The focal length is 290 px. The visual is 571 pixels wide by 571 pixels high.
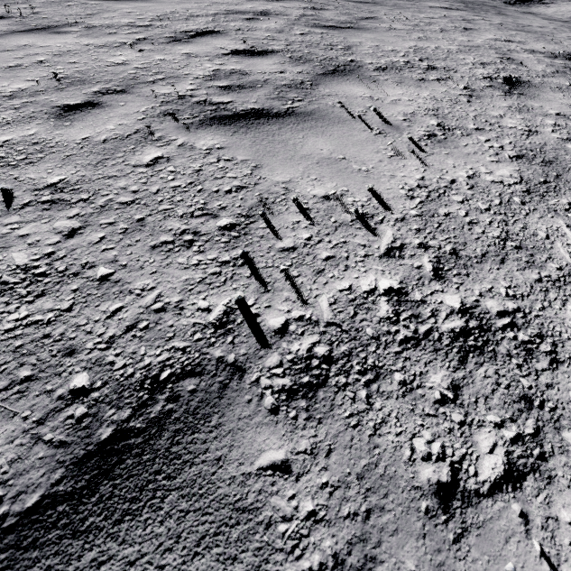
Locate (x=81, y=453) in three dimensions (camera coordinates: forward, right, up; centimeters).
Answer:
(88, -62, -51)

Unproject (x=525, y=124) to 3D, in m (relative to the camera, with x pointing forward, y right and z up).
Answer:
(2.67, 2.22, 1.49)

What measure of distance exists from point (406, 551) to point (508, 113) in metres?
3.69

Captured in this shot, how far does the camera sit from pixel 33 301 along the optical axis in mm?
1198

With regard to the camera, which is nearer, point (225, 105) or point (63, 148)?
point (63, 148)

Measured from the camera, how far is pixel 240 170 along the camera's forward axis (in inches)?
74.4

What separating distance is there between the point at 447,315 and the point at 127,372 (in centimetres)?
131

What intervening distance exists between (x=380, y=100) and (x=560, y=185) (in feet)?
5.68

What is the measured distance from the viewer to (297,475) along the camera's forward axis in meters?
0.87

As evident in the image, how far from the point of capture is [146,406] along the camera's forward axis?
97cm

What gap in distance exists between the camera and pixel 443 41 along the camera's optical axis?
496cm

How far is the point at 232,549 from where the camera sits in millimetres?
758

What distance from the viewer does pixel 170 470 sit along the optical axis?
2.82ft

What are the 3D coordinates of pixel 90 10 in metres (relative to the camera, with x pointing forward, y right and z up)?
(4.80, -3.23, 4.56)

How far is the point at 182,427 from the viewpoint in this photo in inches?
36.7

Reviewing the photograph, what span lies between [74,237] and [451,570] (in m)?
1.91

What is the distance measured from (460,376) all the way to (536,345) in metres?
0.40

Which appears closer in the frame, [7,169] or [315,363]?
[315,363]

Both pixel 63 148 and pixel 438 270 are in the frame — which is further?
pixel 63 148

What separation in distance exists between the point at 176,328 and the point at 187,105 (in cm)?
223

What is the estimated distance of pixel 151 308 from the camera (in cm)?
121

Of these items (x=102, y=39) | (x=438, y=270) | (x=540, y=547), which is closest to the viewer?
(x=540, y=547)

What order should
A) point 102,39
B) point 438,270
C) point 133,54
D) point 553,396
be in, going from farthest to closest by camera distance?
point 102,39
point 133,54
point 438,270
point 553,396
